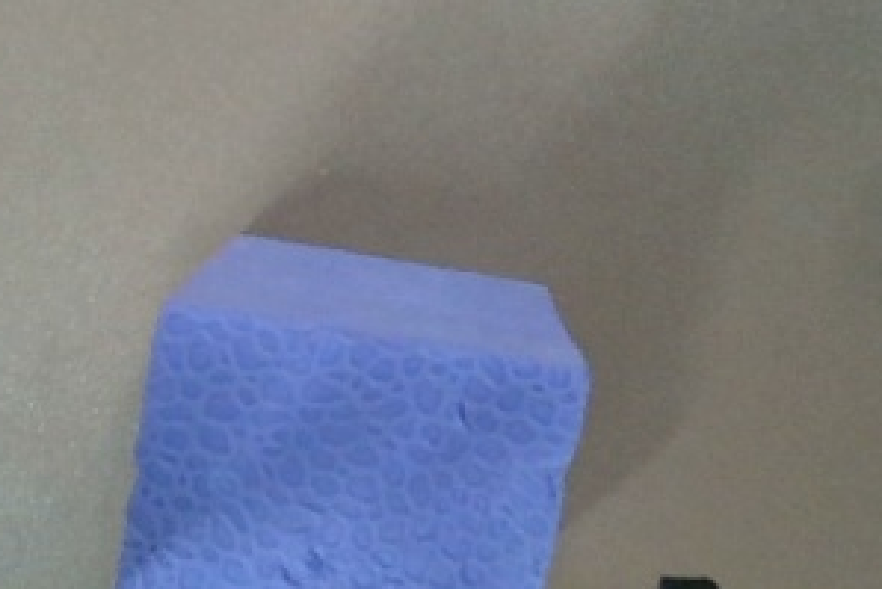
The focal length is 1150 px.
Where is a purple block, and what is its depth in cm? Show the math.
Location: (347, 501)
Edges: (135, 457), (558, 532)
Apparent size = √((558 - 135)² + (532 - 457)²) = 430 px
Actual size ≈ 5.8 cm
Distance from the camera = focal length · actual size / apparent size = 1150 · 5.8 / 430 = 15.5 cm
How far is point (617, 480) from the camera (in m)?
0.21
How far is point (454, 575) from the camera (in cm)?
15.6
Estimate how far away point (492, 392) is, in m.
0.15
